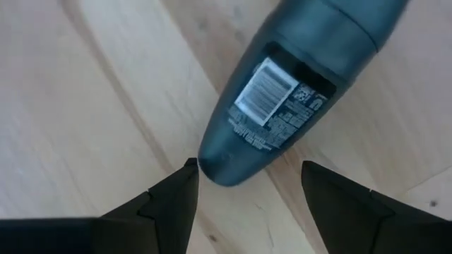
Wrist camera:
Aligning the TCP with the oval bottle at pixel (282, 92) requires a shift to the right.
